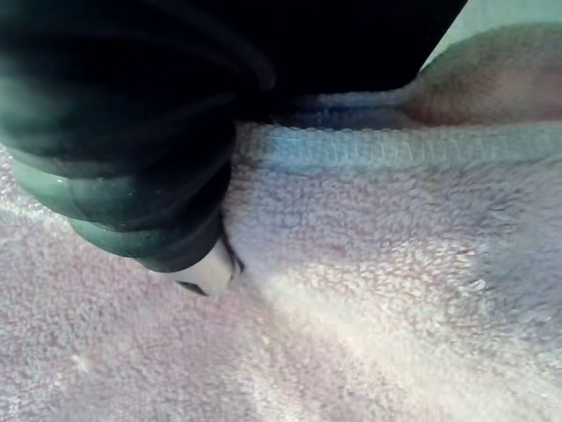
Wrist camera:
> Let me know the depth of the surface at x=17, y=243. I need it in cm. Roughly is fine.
Close to 9 cm.
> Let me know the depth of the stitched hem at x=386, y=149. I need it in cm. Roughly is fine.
Close to 6 cm.
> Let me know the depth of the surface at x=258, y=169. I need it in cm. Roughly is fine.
Close to 7 cm.
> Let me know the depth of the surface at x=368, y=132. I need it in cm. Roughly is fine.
Close to 6 cm.
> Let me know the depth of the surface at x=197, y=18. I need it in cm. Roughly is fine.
Close to 4 cm.
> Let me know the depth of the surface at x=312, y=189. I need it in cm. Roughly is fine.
Close to 7 cm.
